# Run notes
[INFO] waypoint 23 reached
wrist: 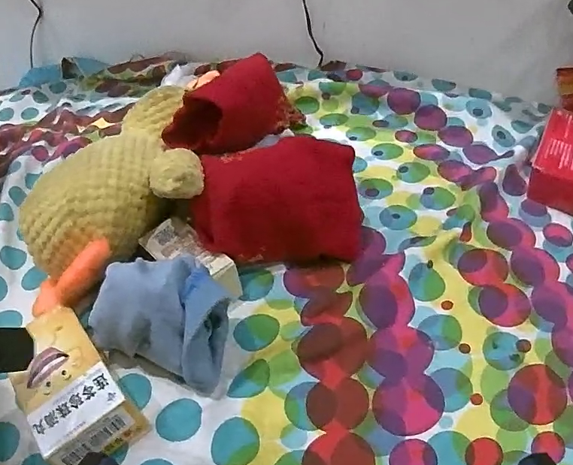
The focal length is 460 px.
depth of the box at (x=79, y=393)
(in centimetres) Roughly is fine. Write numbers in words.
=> nineteen centimetres
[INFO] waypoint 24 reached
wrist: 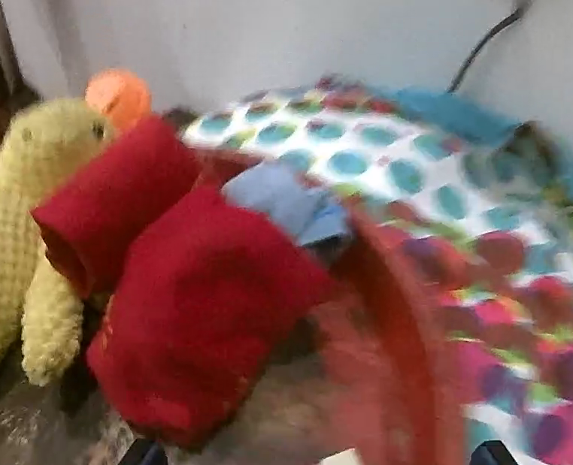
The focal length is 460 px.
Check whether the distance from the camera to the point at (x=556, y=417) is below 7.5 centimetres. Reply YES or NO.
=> NO
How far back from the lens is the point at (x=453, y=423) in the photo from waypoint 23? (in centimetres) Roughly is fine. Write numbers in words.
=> nineteen centimetres
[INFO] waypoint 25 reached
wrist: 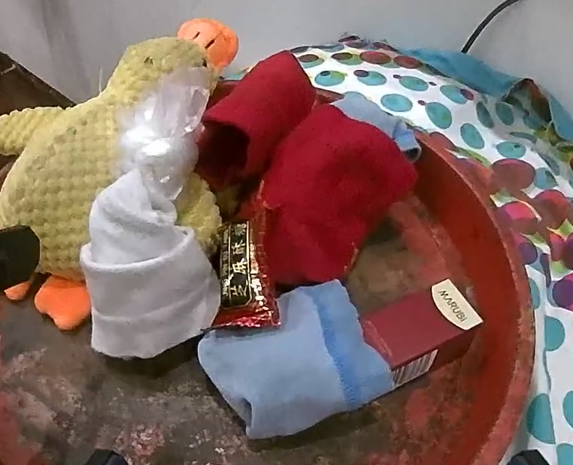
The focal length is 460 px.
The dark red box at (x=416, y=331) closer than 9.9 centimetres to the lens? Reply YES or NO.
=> NO
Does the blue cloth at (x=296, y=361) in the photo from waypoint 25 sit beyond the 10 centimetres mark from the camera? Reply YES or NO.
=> YES
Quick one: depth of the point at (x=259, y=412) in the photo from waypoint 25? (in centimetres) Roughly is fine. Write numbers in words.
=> fifteen centimetres
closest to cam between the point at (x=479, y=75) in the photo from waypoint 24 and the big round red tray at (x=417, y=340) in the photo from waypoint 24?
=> the big round red tray at (x=417, y=340) in the photo from waypoint 24
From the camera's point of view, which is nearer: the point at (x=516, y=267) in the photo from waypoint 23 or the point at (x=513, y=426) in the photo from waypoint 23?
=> the point at (x=513, y=426) in the photo from waypoint 23
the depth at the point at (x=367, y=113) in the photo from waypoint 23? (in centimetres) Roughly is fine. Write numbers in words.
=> forty centimetres
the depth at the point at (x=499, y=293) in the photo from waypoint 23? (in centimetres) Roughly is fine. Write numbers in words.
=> twenty-five centimetres
